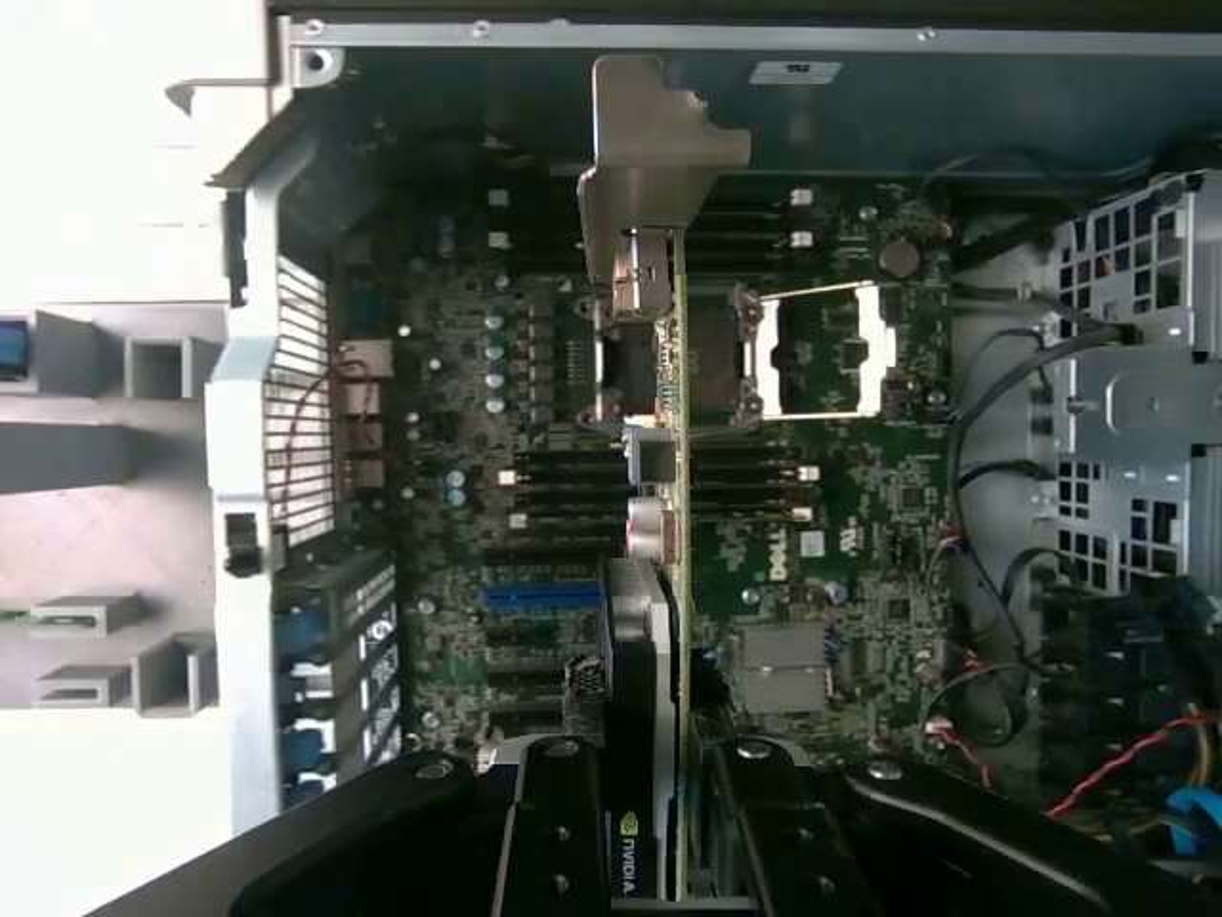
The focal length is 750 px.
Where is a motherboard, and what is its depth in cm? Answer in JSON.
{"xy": [503, 453], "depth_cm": 37.7}
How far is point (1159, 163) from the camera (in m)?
0.356
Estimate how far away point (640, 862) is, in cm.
13.2
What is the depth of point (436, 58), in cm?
23.6
